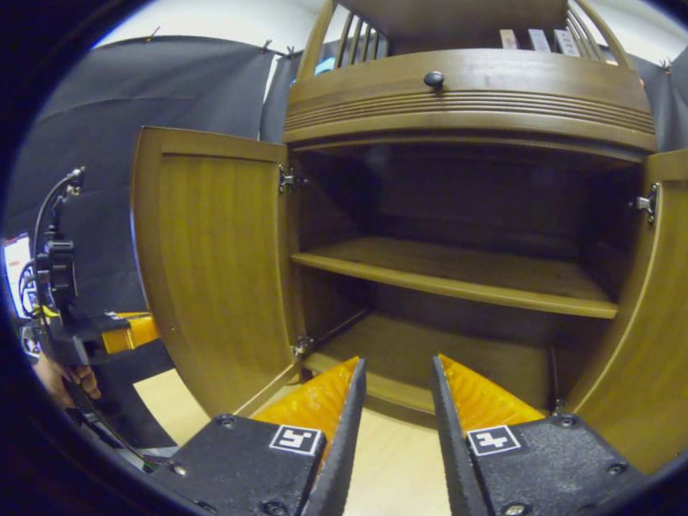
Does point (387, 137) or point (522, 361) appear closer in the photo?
point (387, 137)

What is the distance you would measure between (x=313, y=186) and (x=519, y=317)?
0.615 meters

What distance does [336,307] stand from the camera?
0.663 metres

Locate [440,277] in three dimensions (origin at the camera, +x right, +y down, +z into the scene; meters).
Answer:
(0.137, 0.032, 0.364)

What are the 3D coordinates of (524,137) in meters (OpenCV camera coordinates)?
(0.201, -0.162, 0.230)

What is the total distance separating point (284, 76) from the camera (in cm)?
97.2

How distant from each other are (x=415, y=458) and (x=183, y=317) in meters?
0.505

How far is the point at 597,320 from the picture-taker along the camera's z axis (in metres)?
0.265

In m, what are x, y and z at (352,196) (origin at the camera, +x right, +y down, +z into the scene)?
(0.017, -0.169, 0.634)

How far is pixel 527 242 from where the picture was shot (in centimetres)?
51.6

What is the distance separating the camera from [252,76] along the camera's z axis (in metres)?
0.914

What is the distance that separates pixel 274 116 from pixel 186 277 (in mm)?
1035

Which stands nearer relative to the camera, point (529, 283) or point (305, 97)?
point (529, 283)

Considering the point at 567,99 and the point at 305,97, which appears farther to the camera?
the point at 305,97

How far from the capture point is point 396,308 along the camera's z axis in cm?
77.5

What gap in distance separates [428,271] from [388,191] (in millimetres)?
375

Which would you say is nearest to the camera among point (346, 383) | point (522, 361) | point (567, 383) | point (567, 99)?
point (346, 383)

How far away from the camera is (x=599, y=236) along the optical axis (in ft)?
1.033

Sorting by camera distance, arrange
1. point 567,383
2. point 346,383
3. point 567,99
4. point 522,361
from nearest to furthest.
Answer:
1. point 346,383
2. point 567,99
3. point 567,383
4. point 522,361

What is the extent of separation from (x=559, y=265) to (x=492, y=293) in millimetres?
256

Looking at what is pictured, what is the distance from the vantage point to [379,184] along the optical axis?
696 mm

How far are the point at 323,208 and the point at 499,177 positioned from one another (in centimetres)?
40.9

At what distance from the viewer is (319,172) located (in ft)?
1.712
